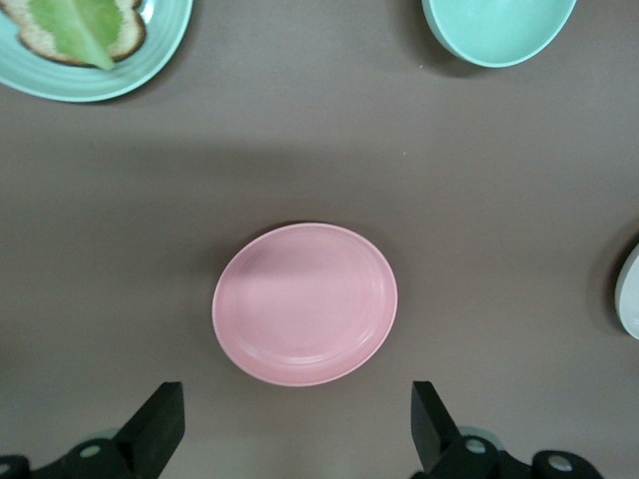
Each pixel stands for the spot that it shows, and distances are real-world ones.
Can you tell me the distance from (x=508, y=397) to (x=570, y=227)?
25.7 cm

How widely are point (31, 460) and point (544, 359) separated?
659 millimetres

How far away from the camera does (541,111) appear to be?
0.403 m

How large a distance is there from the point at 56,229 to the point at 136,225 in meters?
0.072

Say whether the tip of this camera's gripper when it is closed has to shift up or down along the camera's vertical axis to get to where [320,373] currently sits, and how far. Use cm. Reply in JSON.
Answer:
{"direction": "down", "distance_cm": 9.1}

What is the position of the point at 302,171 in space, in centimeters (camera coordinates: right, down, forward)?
(-2.0, -7.2, 38.3)

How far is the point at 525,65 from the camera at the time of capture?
15.08 inches

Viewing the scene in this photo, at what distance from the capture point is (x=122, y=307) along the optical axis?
401 mm

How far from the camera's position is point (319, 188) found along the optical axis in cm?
39.3

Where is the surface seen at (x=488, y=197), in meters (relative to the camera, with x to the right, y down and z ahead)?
(0.184, -0.052, 0.428)

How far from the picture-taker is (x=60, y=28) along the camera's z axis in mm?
275

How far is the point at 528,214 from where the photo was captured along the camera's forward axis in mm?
445

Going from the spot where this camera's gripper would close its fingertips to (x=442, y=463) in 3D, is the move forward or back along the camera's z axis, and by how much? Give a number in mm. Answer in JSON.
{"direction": "back", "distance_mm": 67}

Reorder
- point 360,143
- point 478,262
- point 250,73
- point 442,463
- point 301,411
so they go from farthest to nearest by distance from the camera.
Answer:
1. point 301,411
2. point 478,262
3. point 360,143
4. point 250,73
5. point 442,463

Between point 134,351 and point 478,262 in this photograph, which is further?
point 478,262

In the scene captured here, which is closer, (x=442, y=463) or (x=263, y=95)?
(x=442, y=463)

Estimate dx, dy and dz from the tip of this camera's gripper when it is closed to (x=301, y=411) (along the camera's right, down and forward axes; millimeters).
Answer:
(-17, 152, 328)

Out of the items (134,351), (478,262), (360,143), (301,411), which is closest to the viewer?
(360,143)

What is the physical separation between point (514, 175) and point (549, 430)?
1.381 ft

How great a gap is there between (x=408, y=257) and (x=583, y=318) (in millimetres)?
280

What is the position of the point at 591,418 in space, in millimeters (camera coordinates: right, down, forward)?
(418, 272, 596)

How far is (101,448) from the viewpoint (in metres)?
0.104

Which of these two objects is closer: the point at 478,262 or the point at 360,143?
the point at 360,143

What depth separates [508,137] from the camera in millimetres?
407

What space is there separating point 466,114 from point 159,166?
306 millimetres

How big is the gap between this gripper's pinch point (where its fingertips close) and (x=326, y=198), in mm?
258

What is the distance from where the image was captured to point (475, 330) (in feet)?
1.619
